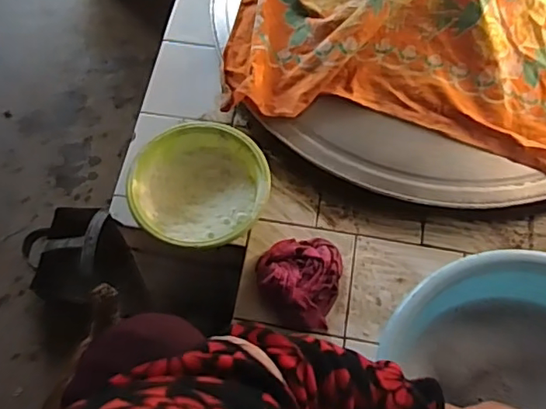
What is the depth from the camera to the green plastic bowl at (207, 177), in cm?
79.9
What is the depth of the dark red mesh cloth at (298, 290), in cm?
76.2
